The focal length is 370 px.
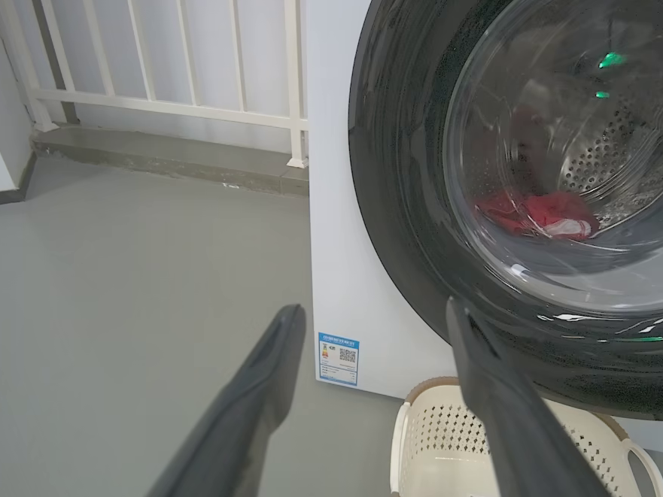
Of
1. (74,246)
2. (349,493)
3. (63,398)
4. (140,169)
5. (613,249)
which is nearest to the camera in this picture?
(613,249)

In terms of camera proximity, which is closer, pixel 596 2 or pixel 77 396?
pixel 596 2

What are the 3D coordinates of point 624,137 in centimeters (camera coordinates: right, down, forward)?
(31.4, -12.1, 35.7)

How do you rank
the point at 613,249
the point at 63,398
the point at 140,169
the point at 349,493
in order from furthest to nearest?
the point at 140,169 > the point at 63,398 > the point at 349,493 > the point at 613,249

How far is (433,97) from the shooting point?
34.5 cm

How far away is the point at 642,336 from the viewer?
0.360 metres

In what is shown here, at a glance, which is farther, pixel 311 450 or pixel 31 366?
pixel 31 366

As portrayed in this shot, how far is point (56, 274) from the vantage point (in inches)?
34.15

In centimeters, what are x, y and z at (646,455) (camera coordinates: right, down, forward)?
(34.1, 22.8, 35.6)

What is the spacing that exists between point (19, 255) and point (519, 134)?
1.077m

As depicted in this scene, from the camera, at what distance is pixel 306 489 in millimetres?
483

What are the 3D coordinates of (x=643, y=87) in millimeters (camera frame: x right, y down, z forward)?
(307, -161, 321)

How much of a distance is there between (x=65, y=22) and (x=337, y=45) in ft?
4.413

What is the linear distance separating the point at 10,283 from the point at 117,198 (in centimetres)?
39.6

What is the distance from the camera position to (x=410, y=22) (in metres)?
0.301

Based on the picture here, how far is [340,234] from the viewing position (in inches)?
17.98

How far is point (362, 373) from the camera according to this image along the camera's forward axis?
58.0 cm

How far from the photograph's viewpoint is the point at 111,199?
1156 mm

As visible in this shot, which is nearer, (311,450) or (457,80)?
(457,80)

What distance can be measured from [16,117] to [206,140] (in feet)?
1.854

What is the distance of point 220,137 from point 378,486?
4.024ft

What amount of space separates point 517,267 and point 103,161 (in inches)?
55.27

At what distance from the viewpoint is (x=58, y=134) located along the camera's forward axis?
1.447 m
